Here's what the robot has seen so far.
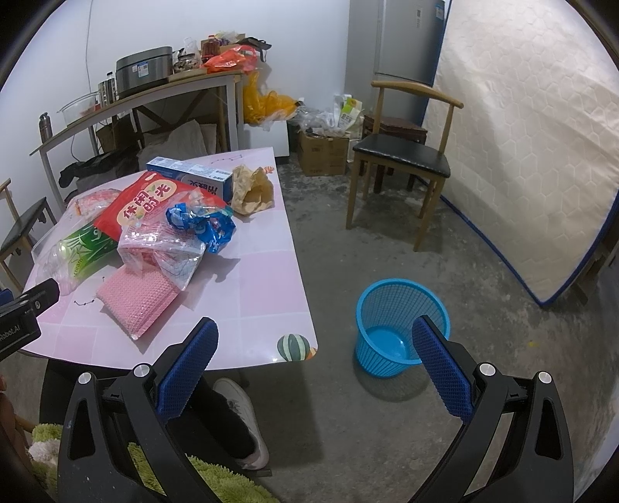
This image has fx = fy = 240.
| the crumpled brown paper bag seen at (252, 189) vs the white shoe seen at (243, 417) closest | crumpled brown paper bag |
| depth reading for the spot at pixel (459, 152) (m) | 1.22 |
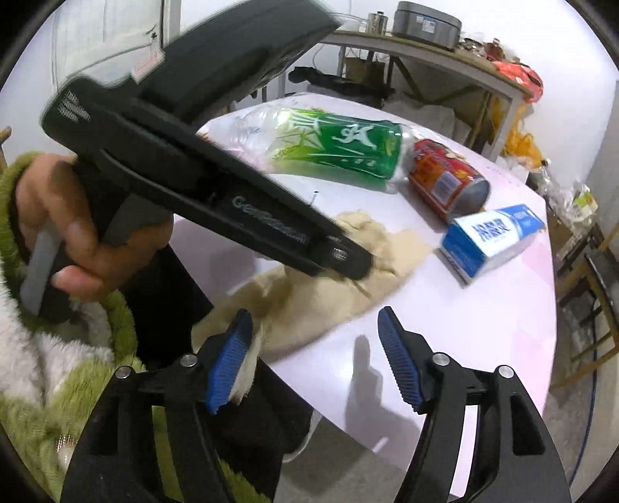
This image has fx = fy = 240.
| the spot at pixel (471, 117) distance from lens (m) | 1.17 |
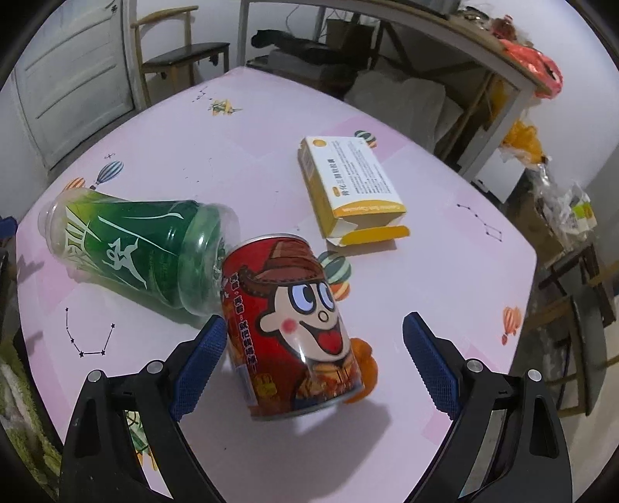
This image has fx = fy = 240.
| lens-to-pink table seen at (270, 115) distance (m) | 0.30 |
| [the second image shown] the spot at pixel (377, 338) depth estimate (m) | 0.16 |
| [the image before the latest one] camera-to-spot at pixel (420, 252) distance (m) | 0.20 |
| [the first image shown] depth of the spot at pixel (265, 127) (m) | 1.56 |
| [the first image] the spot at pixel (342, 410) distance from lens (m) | 0.56 |
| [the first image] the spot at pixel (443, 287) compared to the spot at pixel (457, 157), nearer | spot at pixel (443, 287) |
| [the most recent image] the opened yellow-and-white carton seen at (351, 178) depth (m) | 0.21 |
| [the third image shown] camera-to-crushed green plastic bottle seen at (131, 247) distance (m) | 0.11 |
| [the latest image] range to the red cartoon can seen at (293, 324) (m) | 0.10 |
